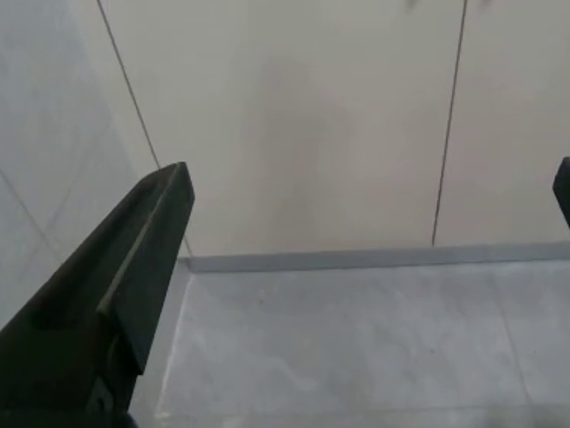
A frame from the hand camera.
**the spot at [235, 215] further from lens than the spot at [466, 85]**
Yes

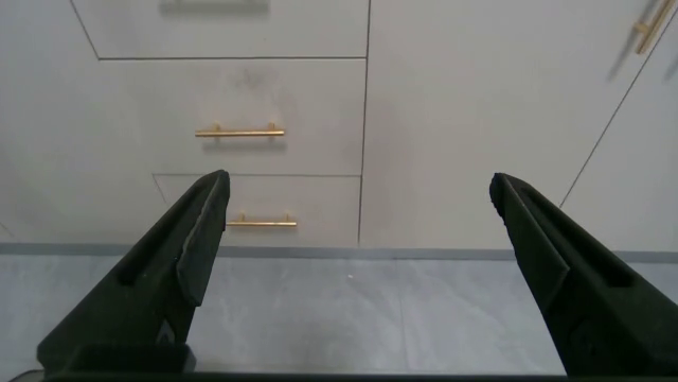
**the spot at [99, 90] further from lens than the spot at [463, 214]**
No

